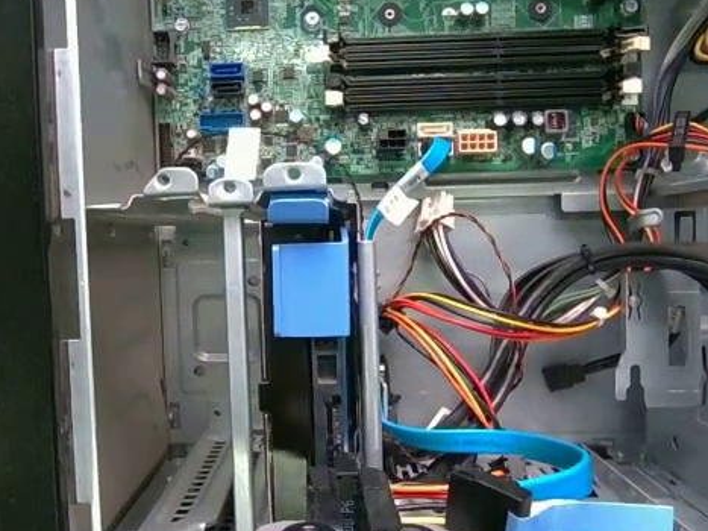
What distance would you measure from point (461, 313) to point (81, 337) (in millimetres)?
154

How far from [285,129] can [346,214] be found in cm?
14.3

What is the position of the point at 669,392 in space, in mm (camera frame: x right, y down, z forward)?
(137, 55, 270)

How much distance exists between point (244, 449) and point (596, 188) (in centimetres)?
22.9

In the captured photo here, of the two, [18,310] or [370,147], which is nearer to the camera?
[18,310]

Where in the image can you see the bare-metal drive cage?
[226, 349]

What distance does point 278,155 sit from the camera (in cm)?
30.0

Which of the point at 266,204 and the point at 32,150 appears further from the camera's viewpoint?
the point at 266,204

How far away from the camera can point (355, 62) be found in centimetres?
29.5

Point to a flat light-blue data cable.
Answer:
(563, 478)

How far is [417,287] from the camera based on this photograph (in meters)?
0.32

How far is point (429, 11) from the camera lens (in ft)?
0.99

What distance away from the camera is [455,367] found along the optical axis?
0.846ft

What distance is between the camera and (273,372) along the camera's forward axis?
0.17 metres

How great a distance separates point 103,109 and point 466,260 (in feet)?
0.62

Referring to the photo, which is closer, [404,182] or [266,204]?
[266,204]

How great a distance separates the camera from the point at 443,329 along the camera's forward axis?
1.023ft

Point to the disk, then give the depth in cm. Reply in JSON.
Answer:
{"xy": [313, 349], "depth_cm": 17.0}

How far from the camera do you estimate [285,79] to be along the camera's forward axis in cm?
29.8

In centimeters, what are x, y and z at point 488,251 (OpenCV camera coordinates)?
(7.0, -0.8, 31.7)
